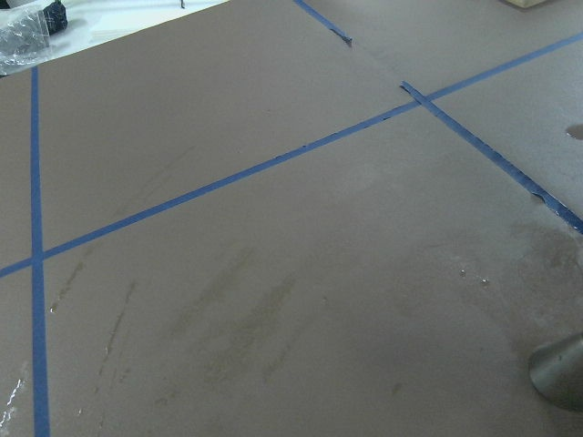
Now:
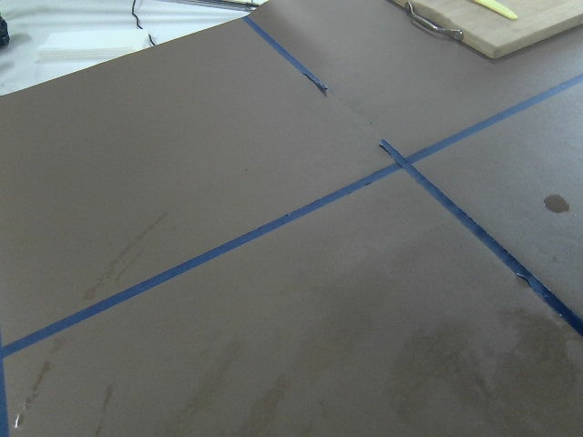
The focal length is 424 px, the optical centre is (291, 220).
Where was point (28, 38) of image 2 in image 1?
[84, 22]
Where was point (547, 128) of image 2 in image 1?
[575, 66]
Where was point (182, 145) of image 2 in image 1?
[212, 91]
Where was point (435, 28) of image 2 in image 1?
out of view
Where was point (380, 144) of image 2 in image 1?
[400, 85]
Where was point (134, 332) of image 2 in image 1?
[157, 240]
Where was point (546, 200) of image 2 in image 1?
[568, 129]
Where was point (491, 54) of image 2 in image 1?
[521, 3]
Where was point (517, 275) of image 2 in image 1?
[532, 193]
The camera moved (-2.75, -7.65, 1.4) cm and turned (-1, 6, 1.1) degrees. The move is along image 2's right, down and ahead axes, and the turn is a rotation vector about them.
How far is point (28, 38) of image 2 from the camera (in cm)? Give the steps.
In image 1: (84, 22)
Lens distortion: small
Without the rotation = (84, 22) rotated by (1, -6, -1.1) degrees = (19, 5)
Shift in y = 5 - 38 = -33 px
Pixels from centre = 5 - 220 = -215 px
Depth = (focal length × move down - pixels from centre × move ahead) / shift = (424 × (-7.65) - (-215) × 1.4) / (-33) = (-3243.6 - (-301)) / (-33) = -2942.6 / (-33) = 89.2 cm
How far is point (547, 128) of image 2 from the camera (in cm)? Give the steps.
In image 1: (575, 66)
Lens distortion: small
Without the rotation = (575, 66) rotated by (1, -6, -1.1) degrees = (513, 62)
Shift in y = 62 - 128 = -66 px
Pixels from centre = 62 - 220 = -158 px
Depth = (focal length × move down - pixels from centre × move ahead) / shift = (424 × (-7.65) - (-158) × 1.4) / (-66) = (-3243.6 - (-221.2)) / (-66) = -3022.4 / (-66) = 45.8 cm
